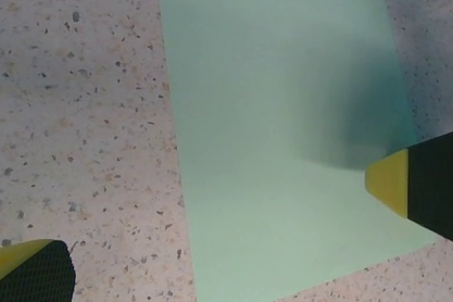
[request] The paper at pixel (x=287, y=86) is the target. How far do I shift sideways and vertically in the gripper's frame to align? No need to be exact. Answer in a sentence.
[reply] Go 1 centimeter right and 4 centimeters down.
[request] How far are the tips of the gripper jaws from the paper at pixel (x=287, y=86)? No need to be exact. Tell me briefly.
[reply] About 18 centimeters from the paper.
